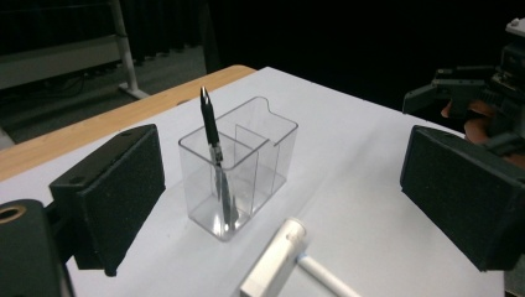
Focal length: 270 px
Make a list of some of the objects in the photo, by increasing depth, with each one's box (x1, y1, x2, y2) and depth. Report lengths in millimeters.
white hammer-shaped object: [240, 218, 360, 297], 252 mm
black pen: [201, 87, 239, 230], 257 mm
clear plastic pen holder: [180, 97, 298, 241], 302 mm

